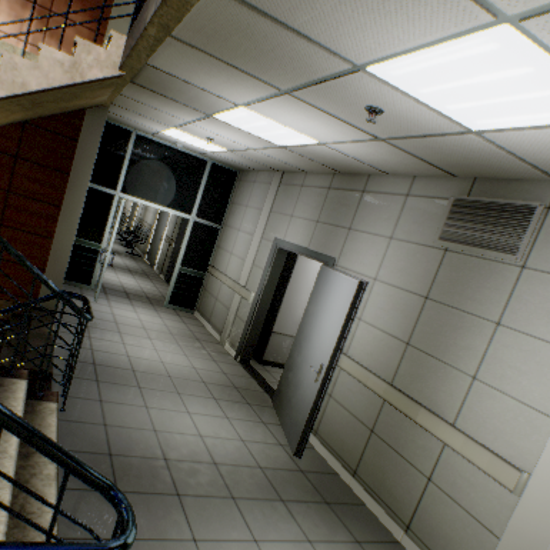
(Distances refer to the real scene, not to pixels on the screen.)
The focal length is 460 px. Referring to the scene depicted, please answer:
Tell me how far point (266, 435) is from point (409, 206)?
9.95ft

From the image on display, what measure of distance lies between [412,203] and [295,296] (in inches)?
128

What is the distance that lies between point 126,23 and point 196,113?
2.29 m

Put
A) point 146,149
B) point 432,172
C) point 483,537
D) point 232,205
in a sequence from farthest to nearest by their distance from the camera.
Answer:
point 232,205 → point 146,149 → point 432,172 → point 483,537

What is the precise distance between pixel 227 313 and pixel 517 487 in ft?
19.5

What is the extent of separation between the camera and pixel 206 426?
491 centimetres

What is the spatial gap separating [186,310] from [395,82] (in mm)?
7897

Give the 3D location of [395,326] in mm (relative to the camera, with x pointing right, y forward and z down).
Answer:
(1226, 4845, 552)

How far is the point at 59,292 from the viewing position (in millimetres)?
3834

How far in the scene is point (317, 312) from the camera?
5.64m

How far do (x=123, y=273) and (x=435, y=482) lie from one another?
32.6 feet

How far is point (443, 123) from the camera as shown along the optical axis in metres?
3.33

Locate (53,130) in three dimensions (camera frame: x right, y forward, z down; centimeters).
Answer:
(-323, 654, -207)

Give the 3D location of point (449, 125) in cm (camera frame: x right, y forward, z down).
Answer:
(117, 332, -101)

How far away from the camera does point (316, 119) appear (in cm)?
421

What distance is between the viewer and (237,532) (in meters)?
3.35

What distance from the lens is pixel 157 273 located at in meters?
13.9

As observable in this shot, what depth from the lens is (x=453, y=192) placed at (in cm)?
469

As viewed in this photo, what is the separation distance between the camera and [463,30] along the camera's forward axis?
7.00 feet

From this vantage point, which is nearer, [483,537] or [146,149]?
[483,537]

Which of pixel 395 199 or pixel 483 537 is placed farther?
pixel 395 199

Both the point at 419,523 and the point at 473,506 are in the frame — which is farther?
the point at 419,523

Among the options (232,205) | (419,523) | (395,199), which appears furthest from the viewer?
(232,205)
